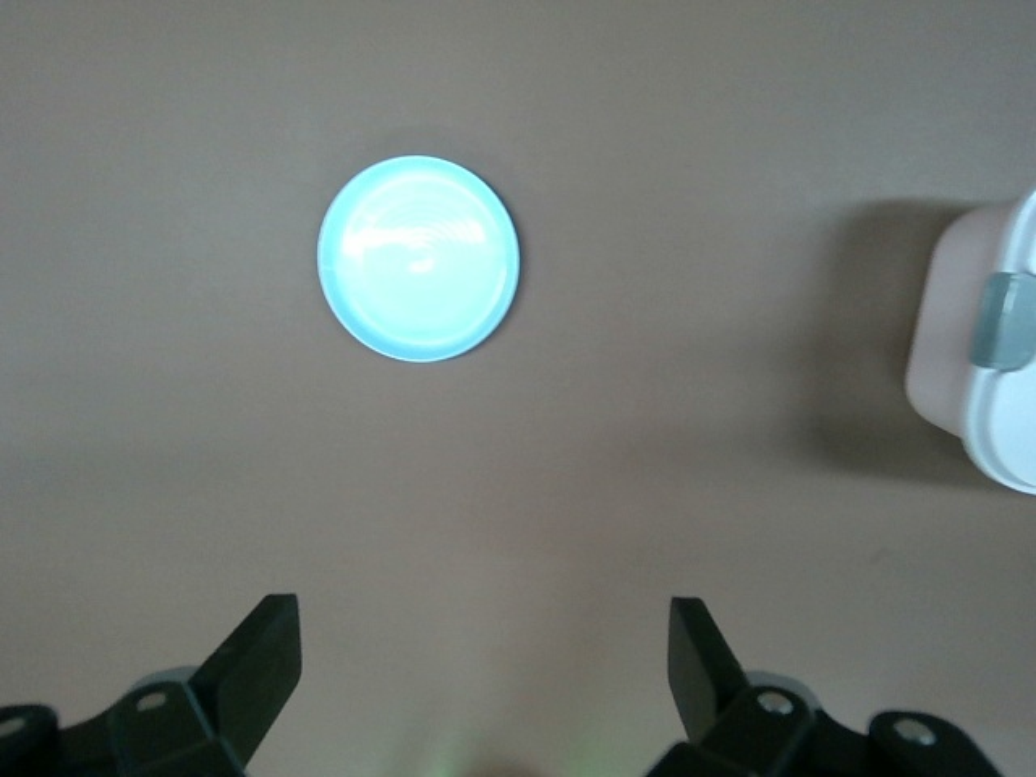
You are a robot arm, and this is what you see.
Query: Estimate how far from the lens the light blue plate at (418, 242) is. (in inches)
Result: 23.0 in
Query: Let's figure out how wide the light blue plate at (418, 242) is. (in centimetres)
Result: 18.7 cm
